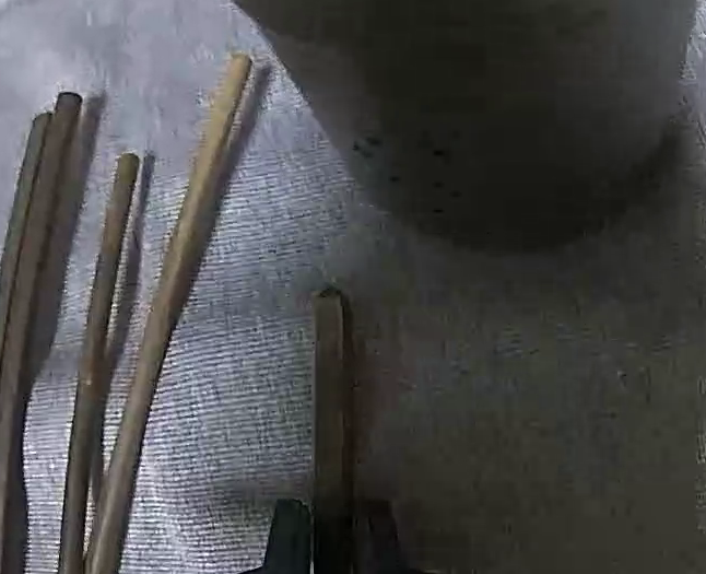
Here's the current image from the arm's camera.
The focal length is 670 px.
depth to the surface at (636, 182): 0.118 m
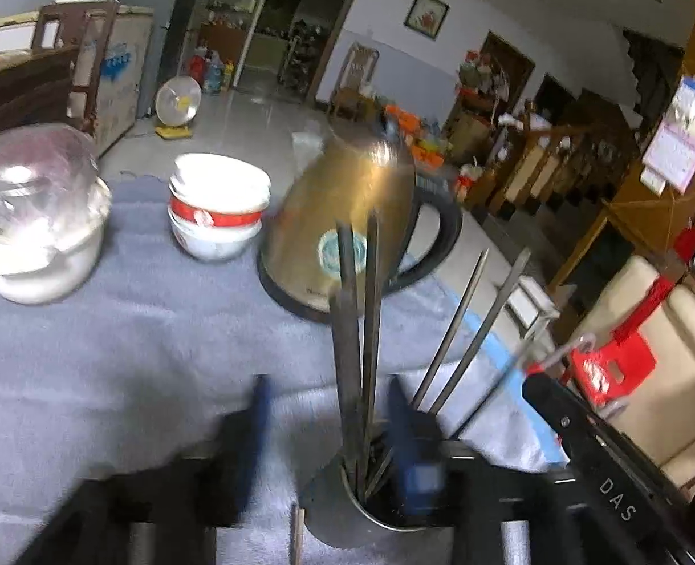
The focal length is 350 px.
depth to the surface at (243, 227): 0.375 m
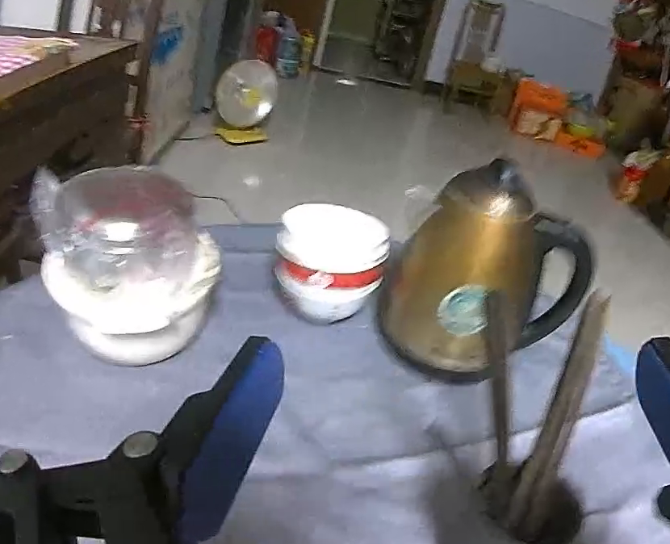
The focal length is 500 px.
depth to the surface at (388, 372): 0.526 m
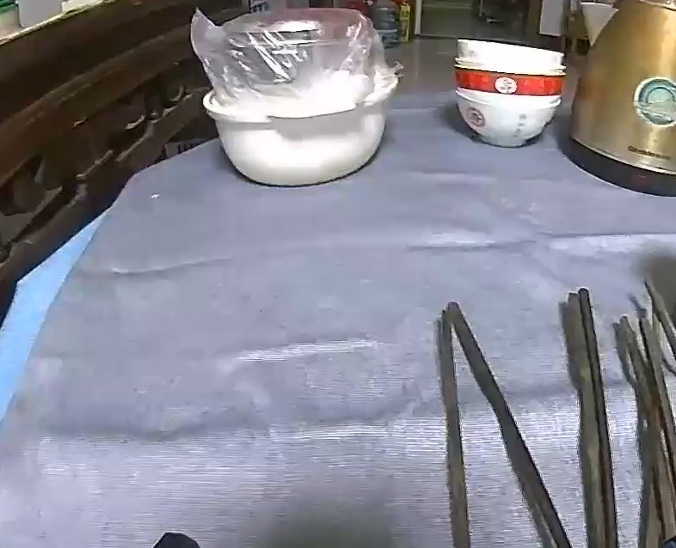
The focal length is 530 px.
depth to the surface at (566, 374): 0.268 m
